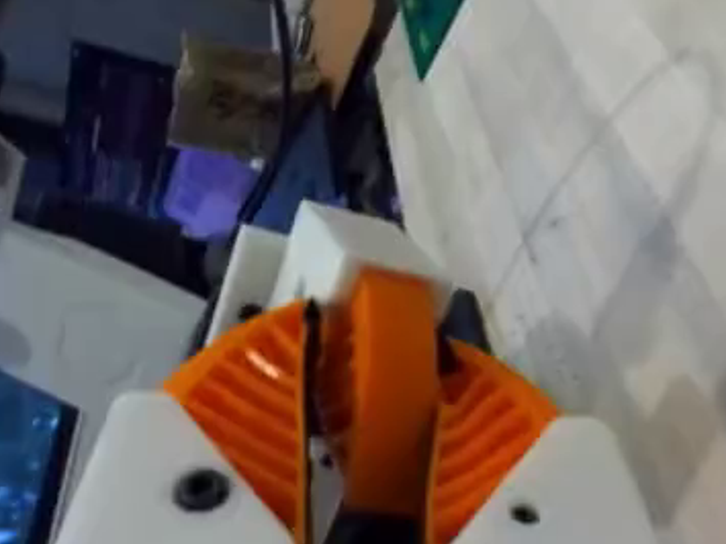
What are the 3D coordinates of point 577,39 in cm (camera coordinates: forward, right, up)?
(45.2, 12.8, 13.9)

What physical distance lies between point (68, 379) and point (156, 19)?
9.710ft

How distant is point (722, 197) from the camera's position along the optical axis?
31.1 centimetres

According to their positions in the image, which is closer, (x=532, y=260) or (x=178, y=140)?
(x=532, y=260)

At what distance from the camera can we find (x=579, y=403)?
368mm

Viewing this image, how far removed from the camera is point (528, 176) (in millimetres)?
467

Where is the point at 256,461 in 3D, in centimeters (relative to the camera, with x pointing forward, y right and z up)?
(15.1, -2.2, -3.8)

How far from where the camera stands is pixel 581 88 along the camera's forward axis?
0.434m

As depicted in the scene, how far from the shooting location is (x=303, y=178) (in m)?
0.899

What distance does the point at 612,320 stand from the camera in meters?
0.359

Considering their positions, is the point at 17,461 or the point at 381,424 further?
the point at 17,461

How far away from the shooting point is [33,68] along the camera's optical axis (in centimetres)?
273.7

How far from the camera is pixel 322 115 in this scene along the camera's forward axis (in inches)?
33.12

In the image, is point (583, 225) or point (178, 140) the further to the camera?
point (178, 140)

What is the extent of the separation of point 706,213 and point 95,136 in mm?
1867

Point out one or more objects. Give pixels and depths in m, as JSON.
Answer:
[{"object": "wedge", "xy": [385, 391], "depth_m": 0.171}]

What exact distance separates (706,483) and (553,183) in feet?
0.674

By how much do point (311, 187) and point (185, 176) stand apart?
1200 millimetres
